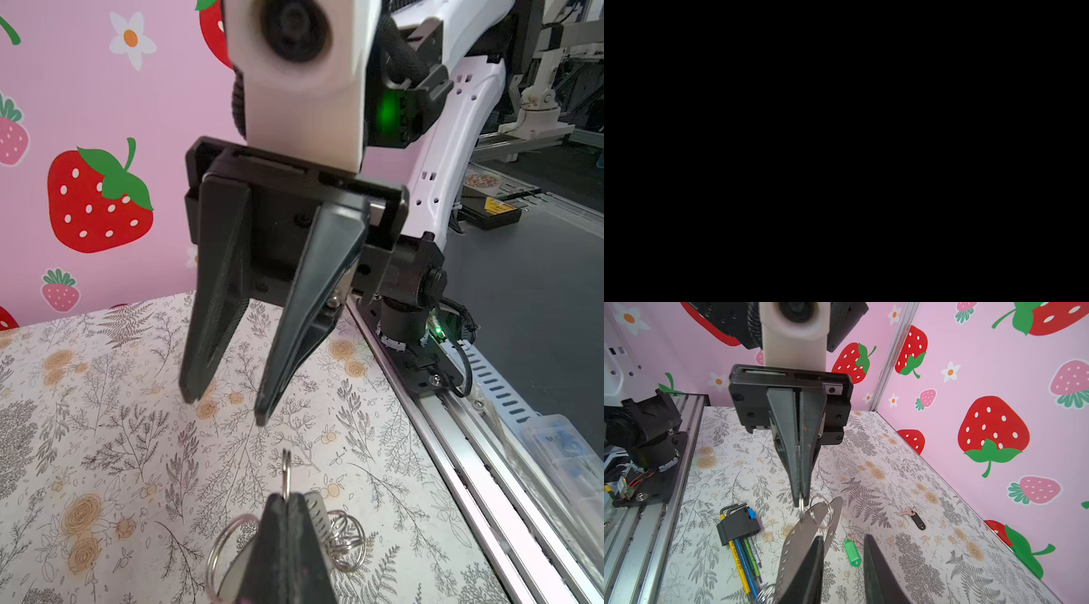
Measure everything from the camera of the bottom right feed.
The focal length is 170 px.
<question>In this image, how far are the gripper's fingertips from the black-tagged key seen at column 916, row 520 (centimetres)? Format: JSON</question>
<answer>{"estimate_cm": 40.7}</answer>
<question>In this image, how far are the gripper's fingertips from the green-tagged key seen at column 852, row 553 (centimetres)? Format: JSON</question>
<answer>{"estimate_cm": 27.8}</answer>
